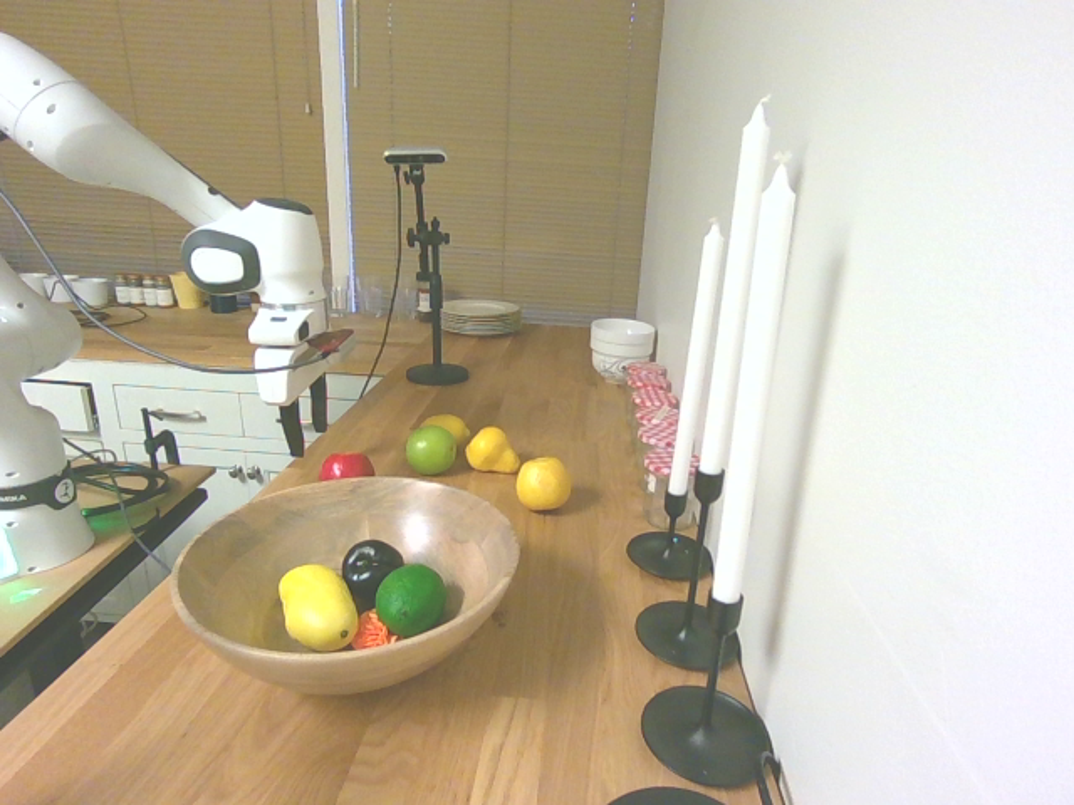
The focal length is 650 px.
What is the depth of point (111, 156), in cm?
83.4
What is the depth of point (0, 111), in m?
0.78
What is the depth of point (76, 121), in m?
0.79
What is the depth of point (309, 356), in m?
0.93
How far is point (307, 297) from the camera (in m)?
0.88
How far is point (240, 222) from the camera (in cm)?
84.2
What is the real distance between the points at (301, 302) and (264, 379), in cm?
11.4
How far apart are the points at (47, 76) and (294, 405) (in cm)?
48.3
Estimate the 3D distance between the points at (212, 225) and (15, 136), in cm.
24.3
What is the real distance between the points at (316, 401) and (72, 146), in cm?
43.7
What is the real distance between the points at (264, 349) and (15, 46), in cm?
45.1
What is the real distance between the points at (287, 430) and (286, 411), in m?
0.03
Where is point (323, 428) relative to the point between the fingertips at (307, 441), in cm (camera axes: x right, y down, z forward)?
1.1, -1.9, 3.5
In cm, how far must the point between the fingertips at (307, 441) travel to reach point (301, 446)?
5.3
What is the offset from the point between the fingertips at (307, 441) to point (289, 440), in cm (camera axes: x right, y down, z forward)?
-0.6, -0.6, -5.7
